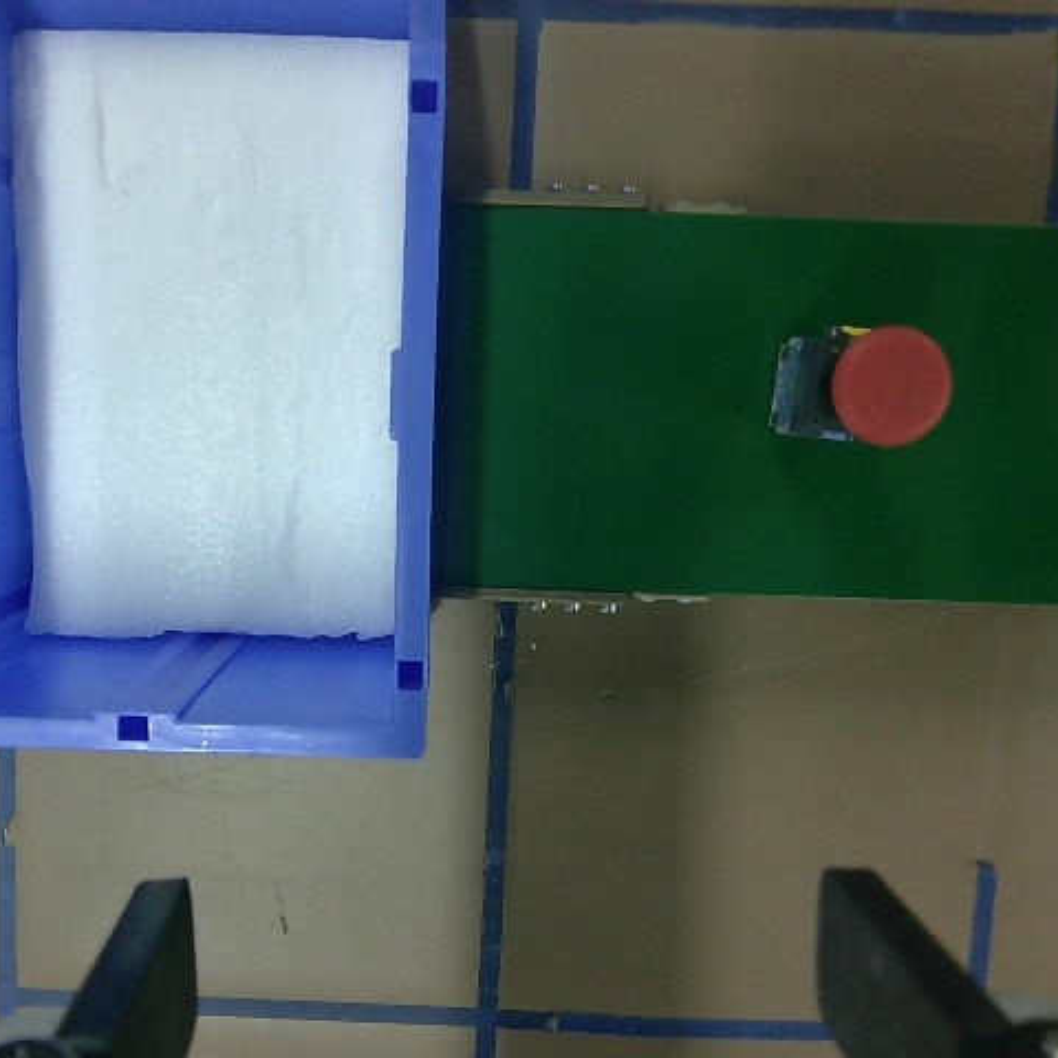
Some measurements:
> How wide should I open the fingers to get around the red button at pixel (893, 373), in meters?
0.037 m
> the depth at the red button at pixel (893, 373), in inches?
13.2 in
